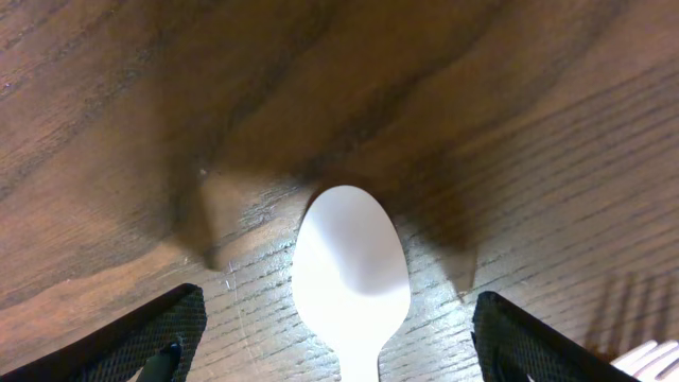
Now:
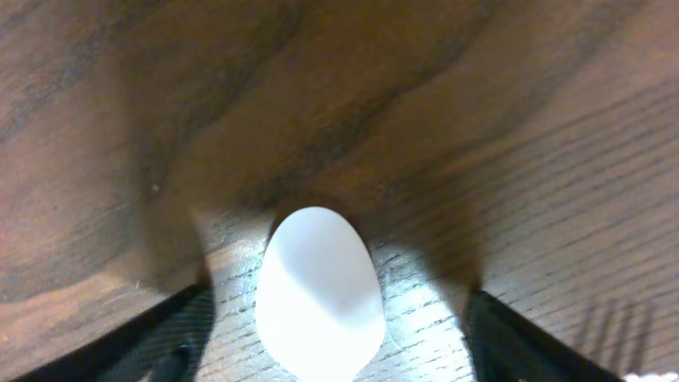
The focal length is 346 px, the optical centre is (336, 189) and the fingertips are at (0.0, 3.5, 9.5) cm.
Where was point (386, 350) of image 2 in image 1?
[412, 323]
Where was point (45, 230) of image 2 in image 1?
[108, 212]
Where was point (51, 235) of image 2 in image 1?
[113, 216]
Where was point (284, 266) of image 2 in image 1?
[318, 243]
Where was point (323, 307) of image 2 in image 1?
[351, 281]
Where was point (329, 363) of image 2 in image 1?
[359, 331]
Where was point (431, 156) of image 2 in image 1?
[450, 136]
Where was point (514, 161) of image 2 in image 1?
[528, 139]
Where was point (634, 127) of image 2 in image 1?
[644, 103]
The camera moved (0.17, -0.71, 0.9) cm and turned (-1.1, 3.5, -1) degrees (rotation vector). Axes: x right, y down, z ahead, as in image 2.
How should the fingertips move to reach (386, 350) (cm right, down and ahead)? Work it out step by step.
Same point in image 1: (412, 323)
Lens distortion: small
With the camera's turn undone = (412, 323) rotated by (1.1, -3.5, 1) degrees = (387, 315)
Shift in y = 315 - 350 = -35 px
Pixels from centre = 315 - 189 = 126 px
Depth = (focal length * move down - pixels from centre * move ahead) / shift = (346 * (-0.71) - 126 * 0.9) / (-35) = (-245.66 - 113.4) / (-35) = -359.06 / (-35) = 10.3 cm
Right of the camera = (x - centre x) * depth / focal length = (386 - 336) * 10.3 / 346 = 1.5 cm
Down from the camera = (y - centre y) * depth / focal length = (350 - 189) * 10.3 / 346 = 4.8 cm
Offset = (right, down, depth) - fingertips = (1.5, 4.8, 10.3) - (0.0, 3.5, 9.5) = (1.5, 1.3, 0.8) cm
Between the fingers? maybe
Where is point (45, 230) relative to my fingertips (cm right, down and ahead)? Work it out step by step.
Same point in image 1: (108, 212)
Lens distortion: small
With the camera's turn undone = (108, 212) rotated by (1.1, -3.5, 1) degrees = (76, 202)
Shift in x = 76 - 45 = 31 px
Pixels from centre = 76 - 336 = -260 px
Depth = (focal length * move right - pixels from centre * move ahead) / shift = (346 * 0.17 - (-260) * 0.9) / 31 = (58.82 - (-234)) / 31 = 292.82 / 31 = 9.4 cm
Right of the camera ≈ -8.1 cm
Down from the camera ≈ 1.1 cm
Offset = (right, down, depth) - fingertips = (-8.1, 1.1, 9.4) - (0.0, 3.5, 9.5) = (-8.1, -2.4, -0.1) cm
Between the fingers? no
